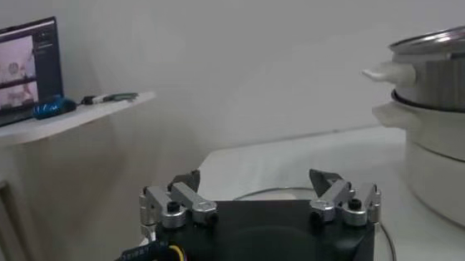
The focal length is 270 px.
What size is the handle at 397,73 along its longest edge? Reply in plain English.

At full length, the handle at 397,73 measures close to 2.6 inches.

